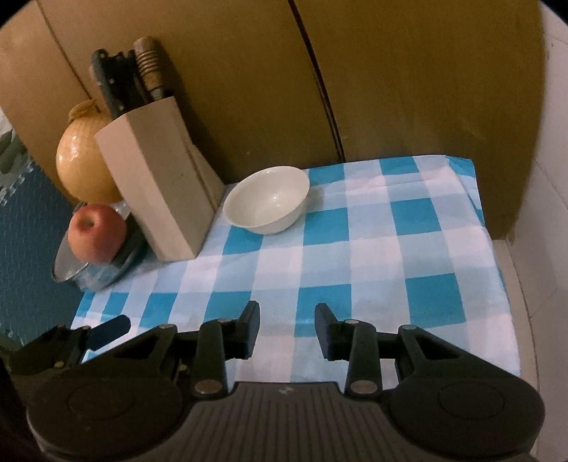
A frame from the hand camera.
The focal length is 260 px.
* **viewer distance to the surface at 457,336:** 188 millimetres
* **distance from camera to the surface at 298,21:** 244 millimetres
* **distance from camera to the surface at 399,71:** 267 millimetres
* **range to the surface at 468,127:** 297 millimetres
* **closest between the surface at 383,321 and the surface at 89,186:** the surface at 383,321
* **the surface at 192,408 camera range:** 48 millimetres
